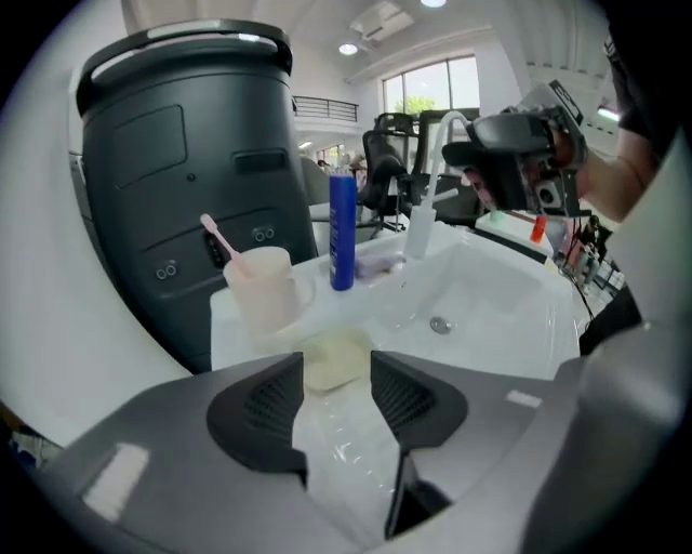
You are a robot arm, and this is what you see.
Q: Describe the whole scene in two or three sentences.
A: A gripper's dark jaws are in front of a white sink, with a pale yellowish item between them. A pale pink mug with a toothbrush in it, a blue cylindrical container and other small items sit around the basin. Behind are a large dark panelled object, office chairs and a bright window, and another gripper-like device is near a person's arm on the right.
Q: Can you tell how far the pale yellow block @ x=335, y=359 is from the camera (cm)? Just the number.
A: 18.9
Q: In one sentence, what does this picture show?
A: It shows a wide-angle view from a gripper working at a white sink with toiletry-like items around it, in a bright indoor space.
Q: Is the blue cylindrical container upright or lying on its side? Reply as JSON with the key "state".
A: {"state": "upright"}
Q: How far from the camera would you say the pink toothbrush @ x=221, y=237 is (cm)? Just the number.
A: 17.9
Q: Tell me the distance between the point at x=427, y=145 and the pink toothbrush @ x=221, y=237. (in cm) Just the number.
A: 93.3
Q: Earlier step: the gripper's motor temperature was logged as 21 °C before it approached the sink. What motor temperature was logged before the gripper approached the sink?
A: The logged motor temperature was 21 °C.
